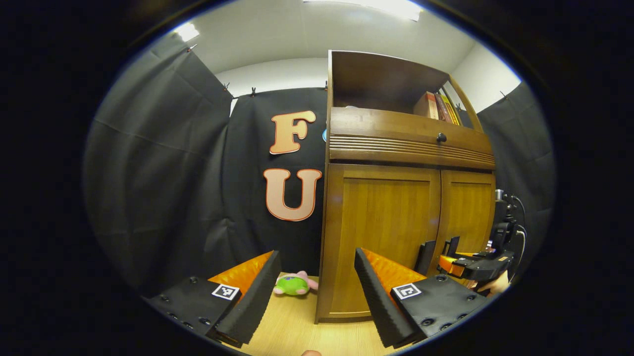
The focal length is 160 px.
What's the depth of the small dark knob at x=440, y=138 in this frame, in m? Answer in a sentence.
From where the picture was taken, the small dark knob at x=440, y=138 is about 0.28 meters away.
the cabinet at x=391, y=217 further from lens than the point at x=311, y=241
No.
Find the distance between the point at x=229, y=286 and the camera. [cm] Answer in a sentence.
Relative to the camera, the point at x=229, y=286 sits at a depth of 7 centimeters.
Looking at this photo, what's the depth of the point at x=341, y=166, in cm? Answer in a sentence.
Seen from the camera, the point at x=341, y=166 lies at a depth of 32 centimeters.
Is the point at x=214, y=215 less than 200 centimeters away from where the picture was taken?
Yes.
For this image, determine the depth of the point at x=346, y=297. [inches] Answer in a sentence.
The distance from the camera to the point at x=346, y=297 is 13 inches.
